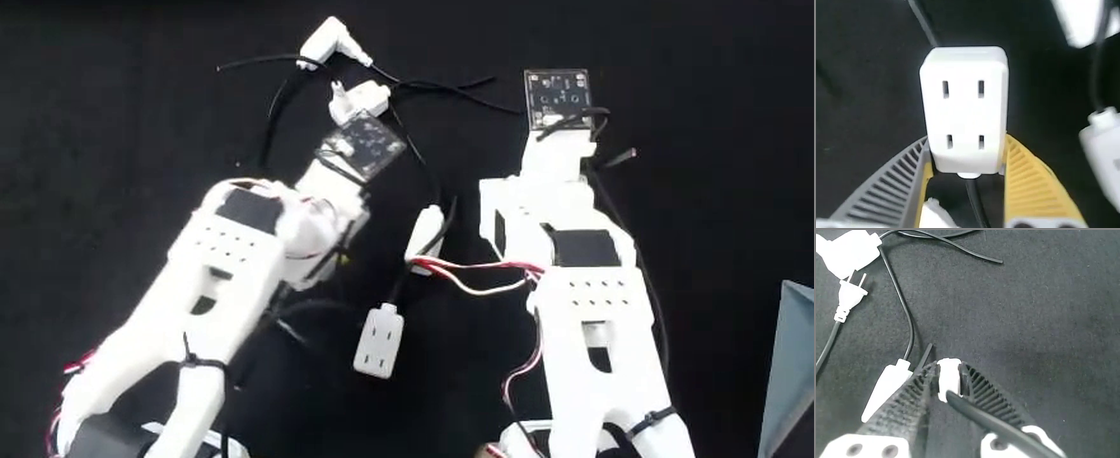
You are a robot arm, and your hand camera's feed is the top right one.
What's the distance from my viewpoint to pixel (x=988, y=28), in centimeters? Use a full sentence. The z-distance from the camera to pixel (x=988, y=28) is 16.0 cm.
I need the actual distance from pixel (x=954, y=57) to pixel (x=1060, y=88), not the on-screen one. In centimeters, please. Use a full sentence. Measured in 3D, the distance from pixel (x=954, y=57) to pixel (x=1060, y=88) is 8.4 cm.
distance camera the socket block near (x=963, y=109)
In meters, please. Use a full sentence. The socket block near (x=963, y=109) appears at a camera distance of 0.108 m.
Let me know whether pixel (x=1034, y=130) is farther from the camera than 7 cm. Yes
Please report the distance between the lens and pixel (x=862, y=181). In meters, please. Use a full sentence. The estimated depth of pixel (x=862, y=181) from the camera is 0.186 m.
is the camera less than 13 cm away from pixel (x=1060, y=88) No
